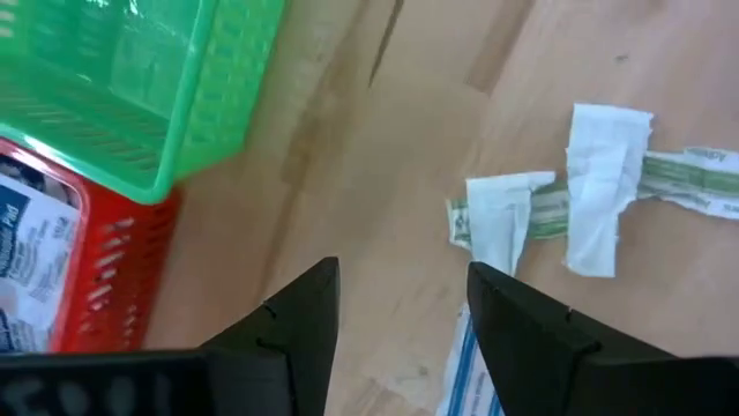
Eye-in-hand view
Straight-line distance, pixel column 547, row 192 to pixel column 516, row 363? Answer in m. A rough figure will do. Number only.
0.08
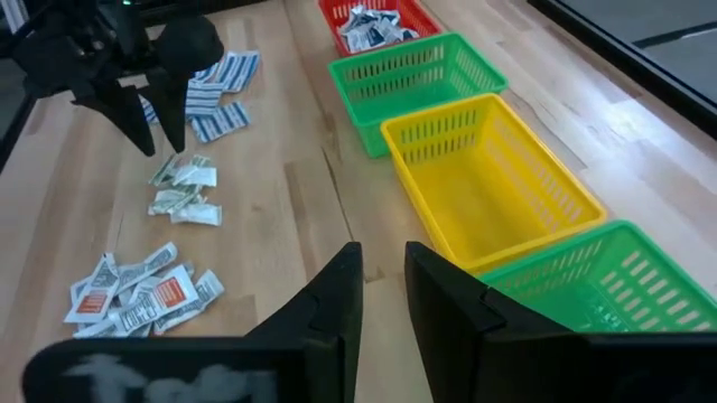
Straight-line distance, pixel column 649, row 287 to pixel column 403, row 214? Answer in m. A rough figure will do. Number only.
0.18
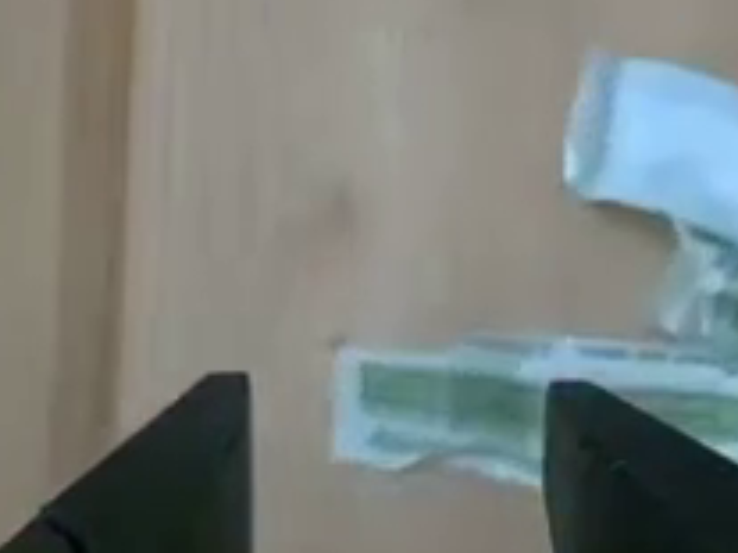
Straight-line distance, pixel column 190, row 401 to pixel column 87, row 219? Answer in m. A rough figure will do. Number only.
0.09
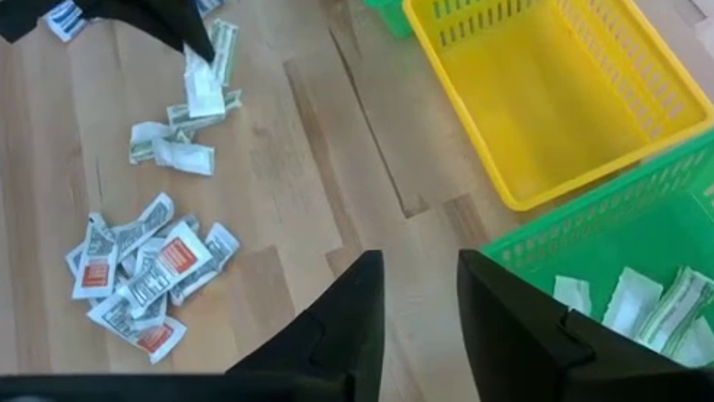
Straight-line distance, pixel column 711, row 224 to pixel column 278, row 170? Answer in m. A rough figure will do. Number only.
0.27
